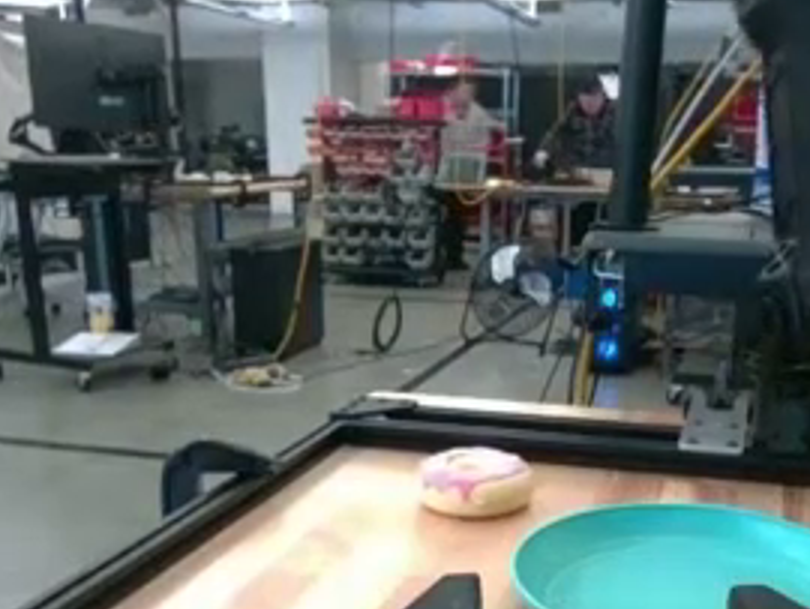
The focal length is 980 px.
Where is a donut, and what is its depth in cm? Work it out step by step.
Location: (478, 484)
Edge pixels: (421, 483), (532, 483)
Size in pixels = 532 − 421 = 111 px
True size ≈ 6.8 cm
Depth = focal length × true size ÷ size in pixels = 980 × 6.8 ÷ 111 = 60.0 cm
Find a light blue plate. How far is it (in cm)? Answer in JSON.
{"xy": [631, 568], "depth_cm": 52.4}
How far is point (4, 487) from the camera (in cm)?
231.4
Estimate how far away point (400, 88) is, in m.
4.219
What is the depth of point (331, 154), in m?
4.094
